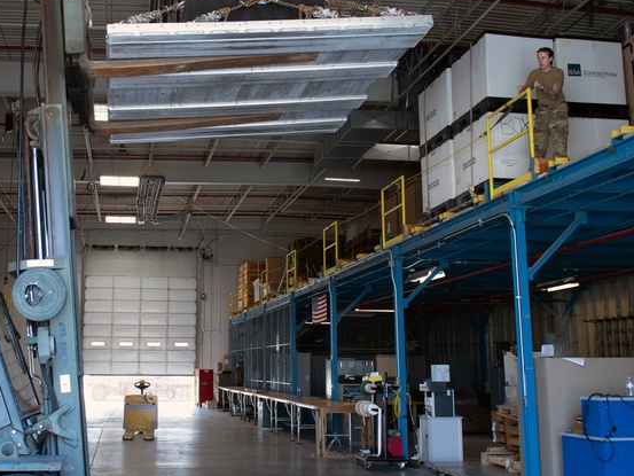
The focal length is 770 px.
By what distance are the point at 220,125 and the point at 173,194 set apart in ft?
71.5

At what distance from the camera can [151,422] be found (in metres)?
19.5

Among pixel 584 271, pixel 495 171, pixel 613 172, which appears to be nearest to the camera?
pixel 613 172

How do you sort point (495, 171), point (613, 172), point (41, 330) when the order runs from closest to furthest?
point (41, 330), point (613, 172), point (495, 171)

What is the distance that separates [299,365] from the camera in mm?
22784

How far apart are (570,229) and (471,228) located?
172 cm

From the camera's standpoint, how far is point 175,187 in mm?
28488

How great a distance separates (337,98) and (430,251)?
7.49 meters

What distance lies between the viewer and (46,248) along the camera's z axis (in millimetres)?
6574

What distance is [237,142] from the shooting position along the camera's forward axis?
2324cm

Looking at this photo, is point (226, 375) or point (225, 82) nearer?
point (225, 82)

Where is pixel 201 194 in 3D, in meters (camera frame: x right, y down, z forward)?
(-4.57, -1.72, 30.11)

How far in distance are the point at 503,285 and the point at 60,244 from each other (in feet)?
51.1

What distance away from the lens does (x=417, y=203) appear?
1633 centimetres

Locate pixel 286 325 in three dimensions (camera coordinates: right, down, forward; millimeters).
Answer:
(-970, 2645, 23630)

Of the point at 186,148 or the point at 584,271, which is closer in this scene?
the point at 584,271

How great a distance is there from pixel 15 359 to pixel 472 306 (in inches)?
802

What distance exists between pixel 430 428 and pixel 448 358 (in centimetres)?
1151

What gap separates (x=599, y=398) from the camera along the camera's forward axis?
962 centimetres

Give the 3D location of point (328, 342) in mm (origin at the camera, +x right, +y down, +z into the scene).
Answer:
(355, 3652, 27468)

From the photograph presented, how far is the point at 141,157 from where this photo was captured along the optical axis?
81.0 ft

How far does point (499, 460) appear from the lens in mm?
13093

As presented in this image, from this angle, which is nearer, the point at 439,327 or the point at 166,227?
the point at 439,327
